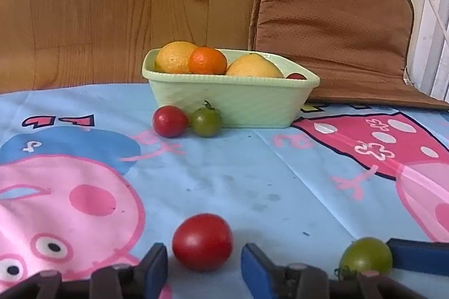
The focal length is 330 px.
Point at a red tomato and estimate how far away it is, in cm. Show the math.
Location: (202, 242)
Edges: (171, 242), (232, 242)
Span in pixels = 232 − 171 = 61 px
Physical span ≈ 2.9 cm
Depth = focal length × physical span / span in pixels = 330 × 2.9 / 61 = 15.7 cm
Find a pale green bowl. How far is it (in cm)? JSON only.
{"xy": [230, 96], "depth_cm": 28.7}
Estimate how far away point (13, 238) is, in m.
0.163
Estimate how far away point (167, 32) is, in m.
0.467
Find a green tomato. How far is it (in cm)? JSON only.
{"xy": [366, 255], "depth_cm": 14.8}
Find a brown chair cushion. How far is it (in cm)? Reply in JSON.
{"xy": [334, 22], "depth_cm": 50.2}
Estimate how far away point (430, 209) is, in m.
0.220
